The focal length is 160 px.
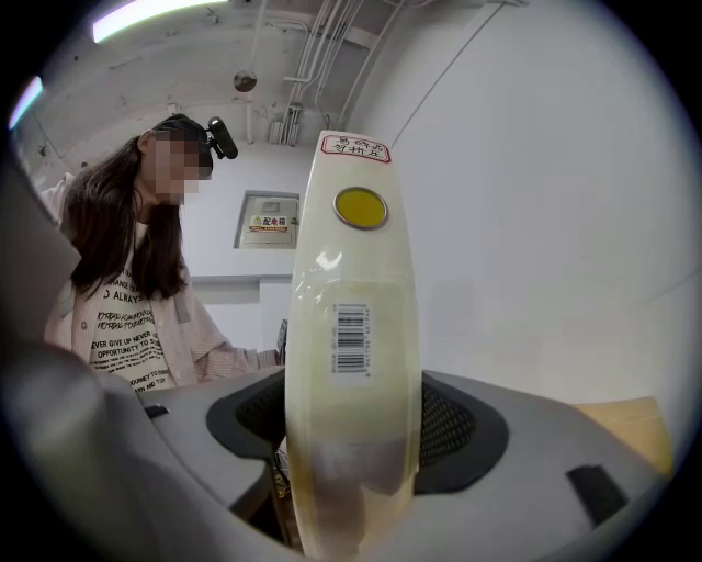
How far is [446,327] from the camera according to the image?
589 millimetres

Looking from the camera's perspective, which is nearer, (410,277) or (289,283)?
(410,277)

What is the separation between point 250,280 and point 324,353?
1155 millimetres

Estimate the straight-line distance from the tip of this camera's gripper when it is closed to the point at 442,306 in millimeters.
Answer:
628

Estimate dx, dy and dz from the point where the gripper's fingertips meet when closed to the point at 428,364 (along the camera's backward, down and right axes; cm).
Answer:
(-54.9, 32.4, 34.8)

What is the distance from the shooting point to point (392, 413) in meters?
0.068

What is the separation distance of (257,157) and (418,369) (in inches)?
73.30

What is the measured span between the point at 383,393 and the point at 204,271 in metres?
1.224

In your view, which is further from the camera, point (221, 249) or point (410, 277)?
point (221, 249)

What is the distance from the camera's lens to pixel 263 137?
1230 mm

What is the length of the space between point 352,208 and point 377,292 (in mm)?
53

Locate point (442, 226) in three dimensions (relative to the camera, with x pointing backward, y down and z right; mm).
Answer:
(-601, -218, 365)

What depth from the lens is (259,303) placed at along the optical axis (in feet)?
3.363

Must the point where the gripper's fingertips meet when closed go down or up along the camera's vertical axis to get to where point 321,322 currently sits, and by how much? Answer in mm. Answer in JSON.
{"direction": "up", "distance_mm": 34}

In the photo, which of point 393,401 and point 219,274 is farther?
point 219,274

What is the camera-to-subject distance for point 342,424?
0.063m

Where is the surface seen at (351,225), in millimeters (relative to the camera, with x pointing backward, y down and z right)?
(-92, -32, 0)

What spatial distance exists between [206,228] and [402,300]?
1371 mm

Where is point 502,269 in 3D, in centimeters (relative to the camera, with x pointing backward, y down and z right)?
(-40.4, -3.5, 46.4)

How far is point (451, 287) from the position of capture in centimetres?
57.7

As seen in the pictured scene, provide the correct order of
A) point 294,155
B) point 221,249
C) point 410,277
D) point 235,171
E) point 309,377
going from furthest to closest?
point 294,155
point 235,171
point 221,249
point 410,277
point 309,377

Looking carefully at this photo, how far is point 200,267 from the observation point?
0.835 metres

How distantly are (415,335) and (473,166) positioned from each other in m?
0.699

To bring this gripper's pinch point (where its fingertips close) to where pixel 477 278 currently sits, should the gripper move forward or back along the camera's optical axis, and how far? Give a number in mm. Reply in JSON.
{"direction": "forward", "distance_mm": 377}

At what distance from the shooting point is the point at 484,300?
46.1 cm

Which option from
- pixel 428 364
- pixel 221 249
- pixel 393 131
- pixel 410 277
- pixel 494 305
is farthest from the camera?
pixel 221 249

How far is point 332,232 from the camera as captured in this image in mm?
89
